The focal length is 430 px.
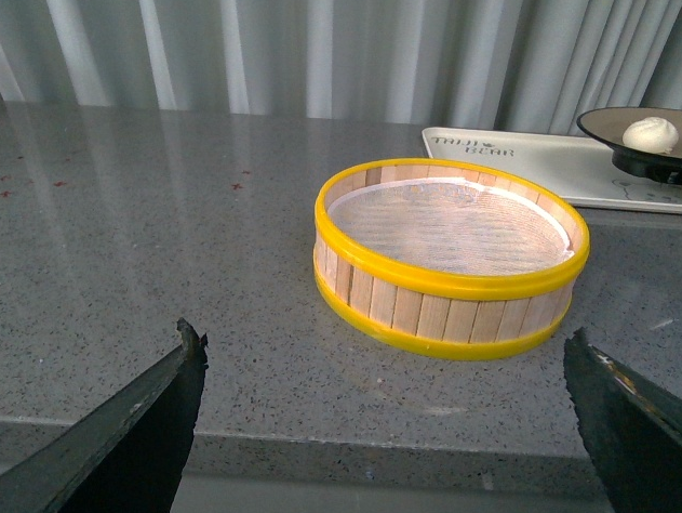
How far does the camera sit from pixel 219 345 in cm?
30.0

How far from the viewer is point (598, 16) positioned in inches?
27.23

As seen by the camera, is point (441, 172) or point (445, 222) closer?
point (445, 222)

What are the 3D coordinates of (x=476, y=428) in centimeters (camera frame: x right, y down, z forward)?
(8.0, 10.1, 25.2)

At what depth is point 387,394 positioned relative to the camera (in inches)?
10.65

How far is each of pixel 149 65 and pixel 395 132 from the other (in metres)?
0.463

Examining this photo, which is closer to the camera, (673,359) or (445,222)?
(673,359)

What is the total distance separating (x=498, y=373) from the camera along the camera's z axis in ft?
0.951

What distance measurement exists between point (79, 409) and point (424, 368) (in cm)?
21.5

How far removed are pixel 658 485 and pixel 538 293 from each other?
21.9 centimetres

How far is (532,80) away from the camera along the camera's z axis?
76.1 centimetres

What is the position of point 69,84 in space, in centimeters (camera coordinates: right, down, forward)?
(-51.5, -32.5, 81.7)

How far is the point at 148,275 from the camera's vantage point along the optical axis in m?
0.366

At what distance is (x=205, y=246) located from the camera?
0.411m

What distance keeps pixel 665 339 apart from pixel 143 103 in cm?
88.3

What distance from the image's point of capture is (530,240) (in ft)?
1.290

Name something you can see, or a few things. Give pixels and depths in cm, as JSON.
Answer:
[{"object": "basket", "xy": [451, 257], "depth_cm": 36.3}]

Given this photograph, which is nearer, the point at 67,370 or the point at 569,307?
the point at 67,370
